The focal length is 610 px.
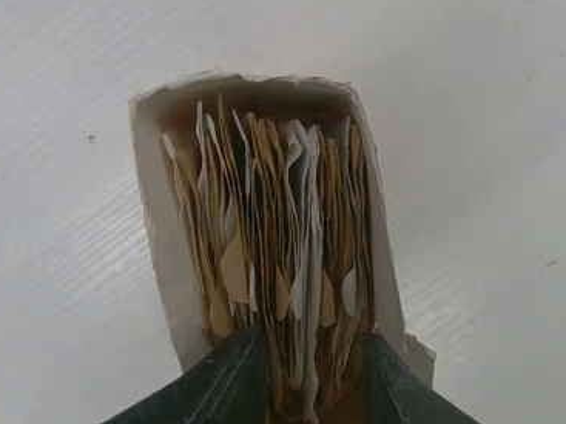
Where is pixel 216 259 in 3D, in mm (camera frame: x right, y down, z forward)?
(-18, 13, 168)

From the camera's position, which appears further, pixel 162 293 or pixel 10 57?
pixel 10 57

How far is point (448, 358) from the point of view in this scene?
28.7 cm

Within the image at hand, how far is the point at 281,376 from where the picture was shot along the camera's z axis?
176mm

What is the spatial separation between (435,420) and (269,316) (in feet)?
0.299

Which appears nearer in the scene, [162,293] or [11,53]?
[162,293]

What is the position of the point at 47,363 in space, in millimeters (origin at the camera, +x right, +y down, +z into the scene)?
(-110, 71, 285)

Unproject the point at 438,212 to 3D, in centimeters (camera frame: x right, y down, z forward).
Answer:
(7.3, 0.0, 28.1)

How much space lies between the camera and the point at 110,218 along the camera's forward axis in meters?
0.279

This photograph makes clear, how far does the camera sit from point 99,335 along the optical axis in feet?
0.931

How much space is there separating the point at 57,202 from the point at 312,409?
162mm

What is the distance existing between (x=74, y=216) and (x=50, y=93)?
0.054m

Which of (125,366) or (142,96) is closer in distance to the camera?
(142,96)

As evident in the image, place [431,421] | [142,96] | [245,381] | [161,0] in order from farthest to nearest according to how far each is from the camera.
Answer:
[161,0] → [142,96] → [245,381] → [431,421]

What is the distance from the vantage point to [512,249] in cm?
28.2

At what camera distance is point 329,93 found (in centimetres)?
15.0

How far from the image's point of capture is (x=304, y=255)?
6.51 inches

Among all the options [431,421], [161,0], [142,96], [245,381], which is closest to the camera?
[431,421]

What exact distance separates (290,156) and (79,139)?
0.148m

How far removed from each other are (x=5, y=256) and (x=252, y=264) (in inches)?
6.41

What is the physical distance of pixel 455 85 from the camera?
27.6 centimetres

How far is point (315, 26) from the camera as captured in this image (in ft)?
0.897

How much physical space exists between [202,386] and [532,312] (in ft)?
0.754
